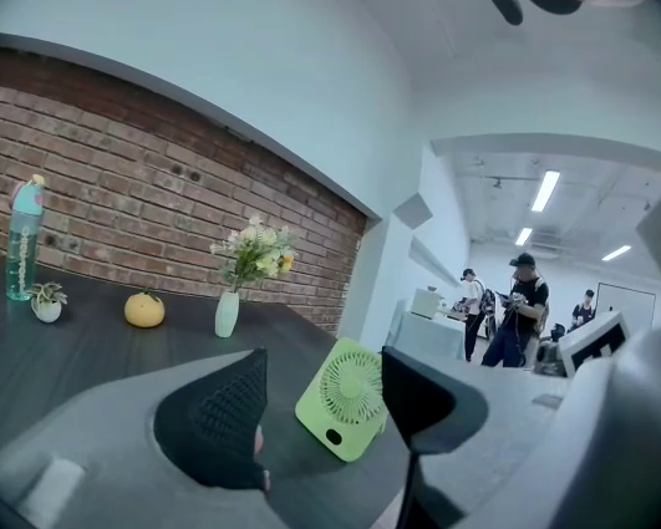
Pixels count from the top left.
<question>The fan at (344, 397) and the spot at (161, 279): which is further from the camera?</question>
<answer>the spot at (161, 279)</answer>
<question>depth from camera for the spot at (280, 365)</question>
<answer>around 41.9 centimeters</answer>
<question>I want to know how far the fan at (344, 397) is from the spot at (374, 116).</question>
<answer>around 140.5 centimeters</answer>
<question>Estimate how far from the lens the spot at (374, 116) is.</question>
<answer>around 100.2 centimeters</answer>
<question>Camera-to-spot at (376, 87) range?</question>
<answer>around 97.1 centimeters</answer>
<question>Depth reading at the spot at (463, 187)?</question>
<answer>around 295.8 centimeters</answer>
